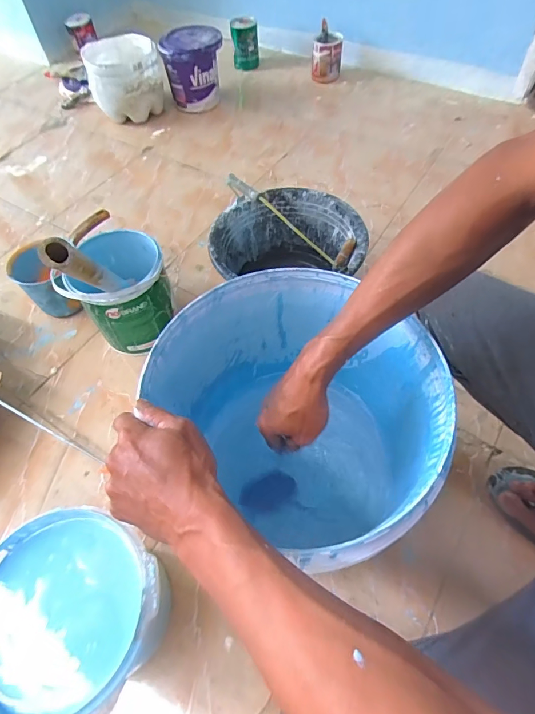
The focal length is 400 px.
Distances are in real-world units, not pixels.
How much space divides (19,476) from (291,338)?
1.849 ft

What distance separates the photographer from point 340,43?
1.309 m

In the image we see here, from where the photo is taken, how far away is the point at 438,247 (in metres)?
0.332

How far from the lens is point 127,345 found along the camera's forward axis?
82.6 cm

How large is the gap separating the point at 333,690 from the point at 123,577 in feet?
1.164

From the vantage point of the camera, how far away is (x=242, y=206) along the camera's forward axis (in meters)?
0.843

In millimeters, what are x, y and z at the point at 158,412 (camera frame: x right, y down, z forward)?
(-96, 49, 358)

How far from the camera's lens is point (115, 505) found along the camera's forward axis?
0.324m

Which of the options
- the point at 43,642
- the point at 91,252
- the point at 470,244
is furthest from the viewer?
the point at 91,252

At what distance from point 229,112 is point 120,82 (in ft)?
1.085

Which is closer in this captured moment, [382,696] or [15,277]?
[382,696]

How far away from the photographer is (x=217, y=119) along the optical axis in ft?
4.192

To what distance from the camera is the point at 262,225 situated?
2.959 ft

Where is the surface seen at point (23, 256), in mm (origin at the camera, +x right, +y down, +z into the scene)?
(-509, -209, 842)

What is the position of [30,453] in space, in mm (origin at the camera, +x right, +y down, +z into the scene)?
(-439, 179, 749)

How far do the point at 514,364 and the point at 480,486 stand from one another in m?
0.280

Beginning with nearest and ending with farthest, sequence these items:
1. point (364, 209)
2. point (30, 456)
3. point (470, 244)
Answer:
1. point (470, 244)
2. point (30, 456)
3. point (364, 209)

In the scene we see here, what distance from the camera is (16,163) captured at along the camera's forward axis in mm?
1255

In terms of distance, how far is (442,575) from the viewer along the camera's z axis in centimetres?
62.1

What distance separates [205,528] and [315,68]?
1556mm

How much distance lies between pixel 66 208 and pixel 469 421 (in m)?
1.142

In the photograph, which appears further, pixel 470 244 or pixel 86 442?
pixel 86 442

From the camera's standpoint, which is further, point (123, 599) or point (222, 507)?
point (123, 599)
